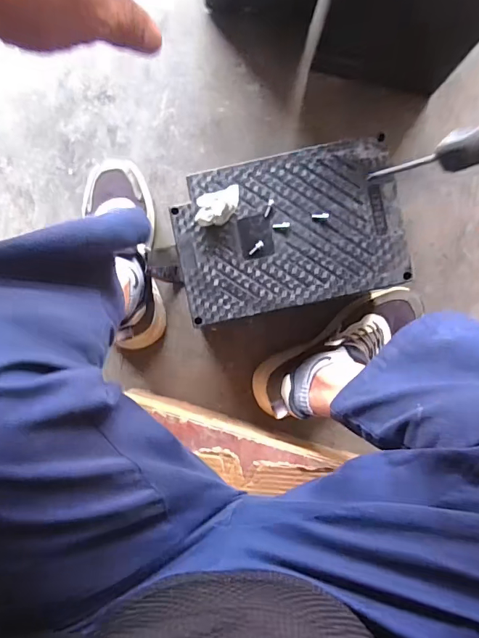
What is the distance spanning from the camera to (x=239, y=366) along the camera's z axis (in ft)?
2.121

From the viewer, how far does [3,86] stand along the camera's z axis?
25.87 inches

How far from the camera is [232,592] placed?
0.912 ft

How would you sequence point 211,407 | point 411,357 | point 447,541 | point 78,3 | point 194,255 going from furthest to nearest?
point 211,407, point 194,255, point 411,357, point 447,541, point 78,3

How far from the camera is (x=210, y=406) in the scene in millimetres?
642

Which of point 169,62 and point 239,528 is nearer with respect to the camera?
point 239,528

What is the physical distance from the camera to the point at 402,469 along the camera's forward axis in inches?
14.78

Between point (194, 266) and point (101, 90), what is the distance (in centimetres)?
35.8

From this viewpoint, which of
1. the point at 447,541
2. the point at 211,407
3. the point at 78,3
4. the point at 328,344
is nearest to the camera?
the point at 78,3

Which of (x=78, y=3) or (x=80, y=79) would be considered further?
(x=80, y=79)

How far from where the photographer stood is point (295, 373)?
56.5 centimetres

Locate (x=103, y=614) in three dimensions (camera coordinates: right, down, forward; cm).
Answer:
(-10.4, 22.8, 30.0)

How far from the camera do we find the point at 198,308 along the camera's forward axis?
0.502 meters

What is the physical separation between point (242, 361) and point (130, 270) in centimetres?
22.4

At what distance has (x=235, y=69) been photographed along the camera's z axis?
662 millimetres

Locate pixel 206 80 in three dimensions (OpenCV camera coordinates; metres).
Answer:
(-0.051, -0.351, 0.661)

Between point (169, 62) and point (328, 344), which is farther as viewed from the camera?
point (169, 62)

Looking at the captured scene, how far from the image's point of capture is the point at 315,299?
0.509 m

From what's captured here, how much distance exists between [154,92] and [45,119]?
6.80 inches

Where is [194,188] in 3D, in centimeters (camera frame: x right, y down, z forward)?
(-5.4, -15.1, 50.7)

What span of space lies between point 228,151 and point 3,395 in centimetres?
55.6

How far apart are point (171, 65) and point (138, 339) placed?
1.356 ft

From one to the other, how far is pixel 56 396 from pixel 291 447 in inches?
15.21
